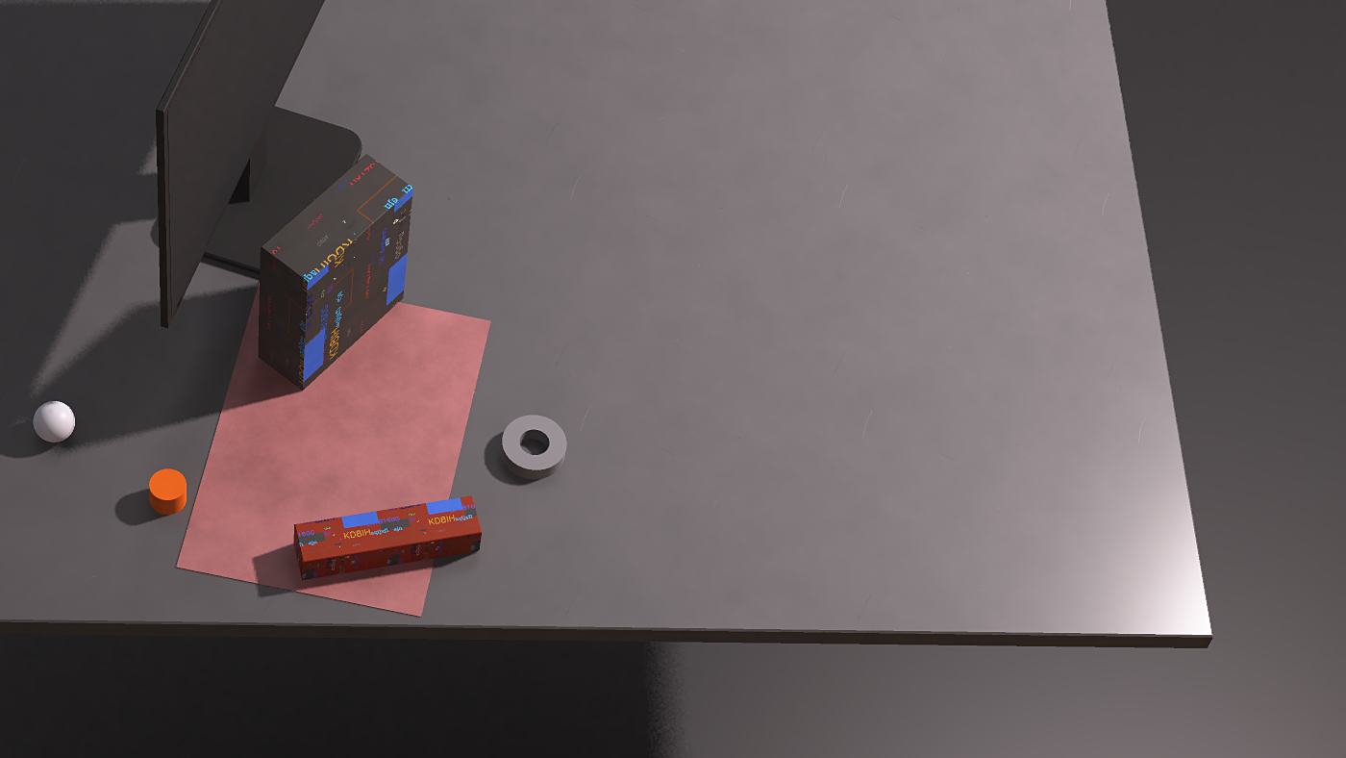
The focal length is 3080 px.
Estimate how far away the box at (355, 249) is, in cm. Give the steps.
Real size ~ 22.6 cm
Edges: (258, 340), (412, 198)
Apparent size = sqrt((412 - 258)**2 + (340 - 198)**2) = 209 px
Depth = focal length * real size / apparent size = 3080 * 22.6 / 209 = 333.1 cm
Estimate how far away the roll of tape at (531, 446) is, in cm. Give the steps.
Real size ~ 6.7 cm
Edges: (501, 441), (564, 452)
Apparent size = sqrt((564 - 501)**2 + (452 - 441)**2) = 64 px
Depth = focal length * real size / apparent size = 3080 * 6.7 / 64 = 322.4 cm
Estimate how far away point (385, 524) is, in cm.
316.1
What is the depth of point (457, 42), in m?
3.572
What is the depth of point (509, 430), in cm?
326.8
